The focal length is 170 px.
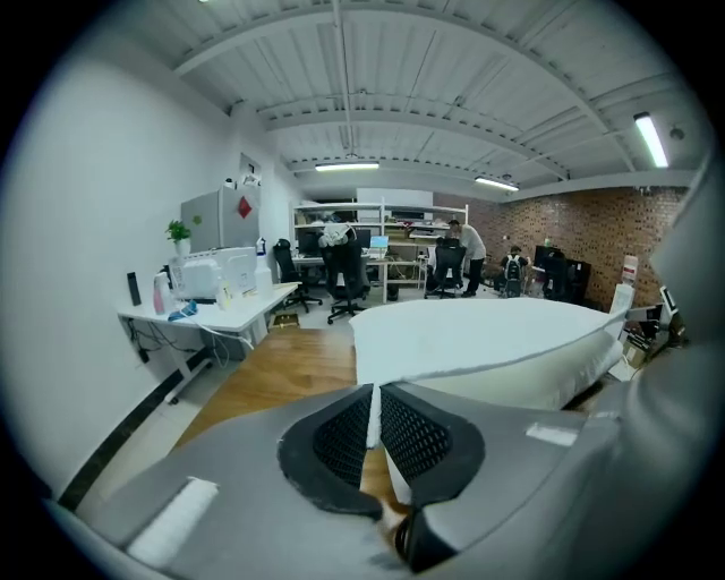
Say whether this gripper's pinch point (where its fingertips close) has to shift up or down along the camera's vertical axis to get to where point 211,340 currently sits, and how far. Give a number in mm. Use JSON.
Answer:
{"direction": "down", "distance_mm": 391}

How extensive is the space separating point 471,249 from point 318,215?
354.3cm

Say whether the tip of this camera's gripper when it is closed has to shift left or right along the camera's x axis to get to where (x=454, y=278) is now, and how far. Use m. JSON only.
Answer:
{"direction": "right", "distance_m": 1.465}

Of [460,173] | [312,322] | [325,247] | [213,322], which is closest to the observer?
[213,322]

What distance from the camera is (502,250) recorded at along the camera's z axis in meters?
4.085

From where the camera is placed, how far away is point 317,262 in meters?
3.212

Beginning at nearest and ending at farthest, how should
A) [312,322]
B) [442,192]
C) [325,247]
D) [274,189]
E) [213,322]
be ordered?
[213,322] → [325,247] → [312,322] → [274,189] → [442,192]

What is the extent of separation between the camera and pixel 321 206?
132.50 inches

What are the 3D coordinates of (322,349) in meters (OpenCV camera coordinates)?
(-0.119, 0.152, 0.439)

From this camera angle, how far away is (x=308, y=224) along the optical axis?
342.8cm

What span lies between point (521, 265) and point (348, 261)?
3.440m

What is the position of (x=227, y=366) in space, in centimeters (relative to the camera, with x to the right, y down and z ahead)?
(-129.0, 68.0, 124.9)

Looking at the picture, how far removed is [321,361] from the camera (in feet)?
1.284

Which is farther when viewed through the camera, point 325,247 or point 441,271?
point 441,271

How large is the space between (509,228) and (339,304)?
4.892 meters

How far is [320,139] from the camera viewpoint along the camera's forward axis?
7.578 ft

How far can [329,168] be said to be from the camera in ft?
8.782

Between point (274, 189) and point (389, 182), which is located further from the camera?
point (389, 182)

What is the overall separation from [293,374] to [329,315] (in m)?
2.102

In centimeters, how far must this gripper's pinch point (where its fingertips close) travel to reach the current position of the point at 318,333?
44.3

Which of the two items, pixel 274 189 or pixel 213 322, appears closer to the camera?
pixel 213 322

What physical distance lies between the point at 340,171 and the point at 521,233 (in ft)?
15.602

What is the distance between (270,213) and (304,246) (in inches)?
47.24

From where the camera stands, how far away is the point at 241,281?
30.97 inches

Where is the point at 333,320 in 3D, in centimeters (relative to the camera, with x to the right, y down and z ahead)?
(-44.6, 36.6, 227.5)

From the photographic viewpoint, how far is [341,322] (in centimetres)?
220.7

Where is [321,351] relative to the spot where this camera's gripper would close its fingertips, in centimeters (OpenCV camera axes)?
(-12.8, 10.2, 32.1)
